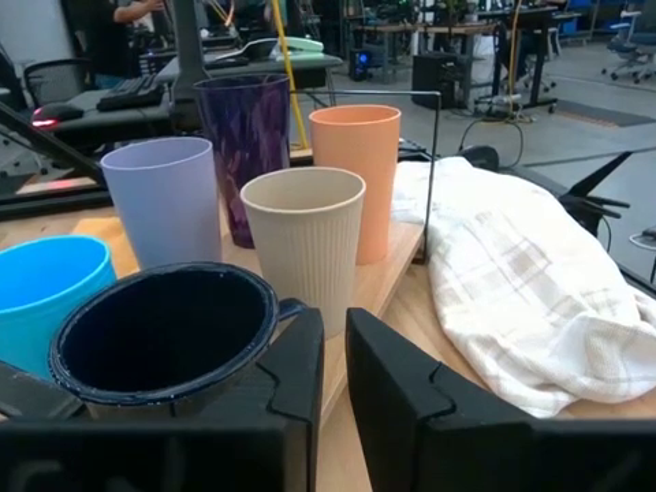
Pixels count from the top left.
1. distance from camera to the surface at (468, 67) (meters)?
4.068
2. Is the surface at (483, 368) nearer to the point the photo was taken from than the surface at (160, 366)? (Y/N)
N
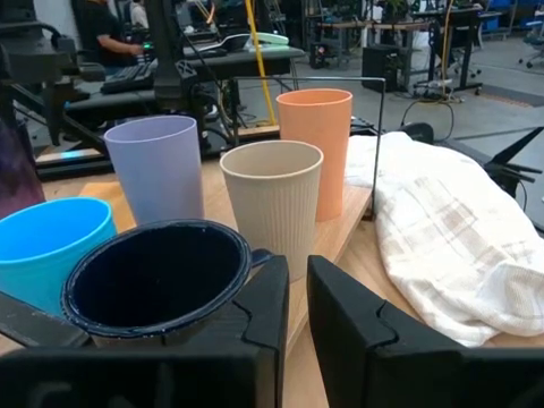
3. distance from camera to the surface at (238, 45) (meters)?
1.143
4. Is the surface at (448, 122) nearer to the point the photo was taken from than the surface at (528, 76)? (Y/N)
Y
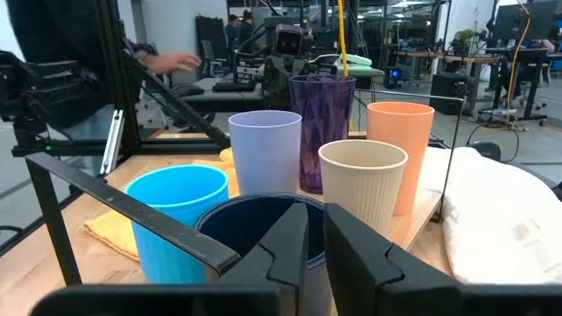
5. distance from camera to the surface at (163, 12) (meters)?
4.459
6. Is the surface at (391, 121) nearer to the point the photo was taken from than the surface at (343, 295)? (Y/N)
N
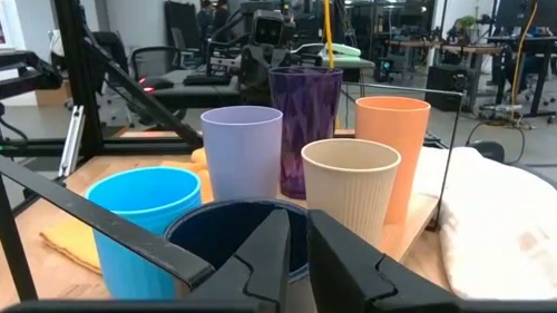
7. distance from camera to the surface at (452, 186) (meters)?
0.475
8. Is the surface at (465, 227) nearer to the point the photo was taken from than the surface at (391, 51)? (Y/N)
Y
